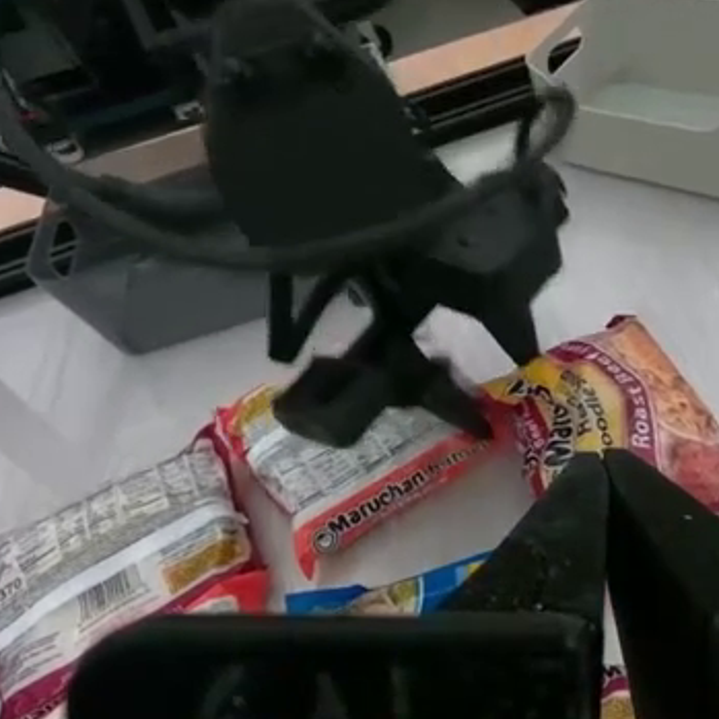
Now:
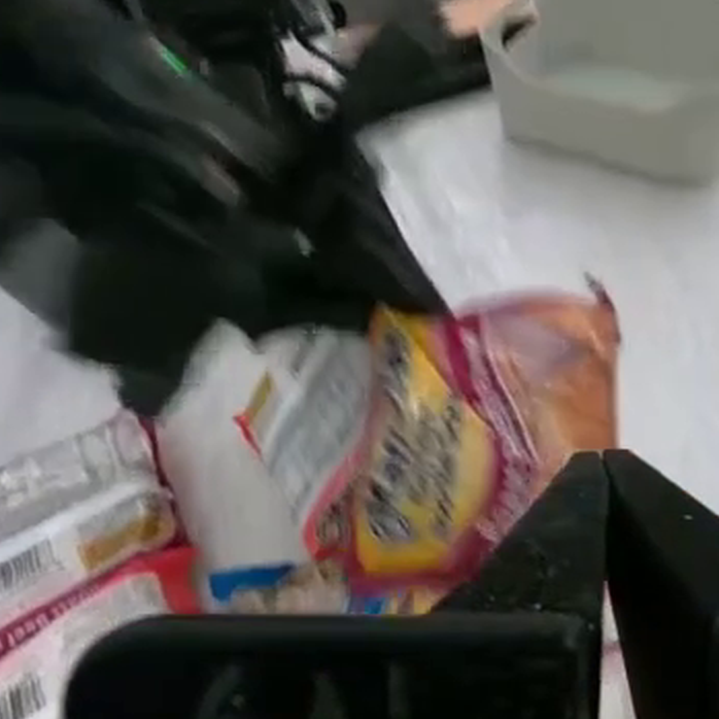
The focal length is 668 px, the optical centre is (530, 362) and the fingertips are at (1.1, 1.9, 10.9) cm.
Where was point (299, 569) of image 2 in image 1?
[371, 591]
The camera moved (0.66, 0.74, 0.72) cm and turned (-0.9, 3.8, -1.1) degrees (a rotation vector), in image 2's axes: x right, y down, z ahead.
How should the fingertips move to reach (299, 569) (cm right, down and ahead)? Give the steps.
In image 1: (371, 591)
Lens distortion: small
Corrected for the turn = (371, 591) rotated by (0.9, -3.8, 1.1) degrees = (320, 580)
Shift in x = 320 − 299 = 21 px
Pixels from centre = 320 − 530 = -210 px
Depth = (focal length × move right − pixels from centre × move ahead) / shift = (668 × 0.66 − (-210) × 0.72) / 21 = (440.88 − (-151.2)) / 21 = 592.08 / 21 = 28.2 cm
Right of the camera = (x − centre x) × depth / focal length = (299 − 530) × 28.2 / 668 = -9.8 cm
Down from the camera = (y − centre y) × depth / focal length = (569 − 362) × 28.2 / 668 = 8.7 cm
From the fingertips = (right, down, depth) − fingertips = (-9.8, 8.7, 28.2) − (1.1, 1.9, 10.9) = (-10.9, 6.8, 17.3) cm
Between the fingers? no
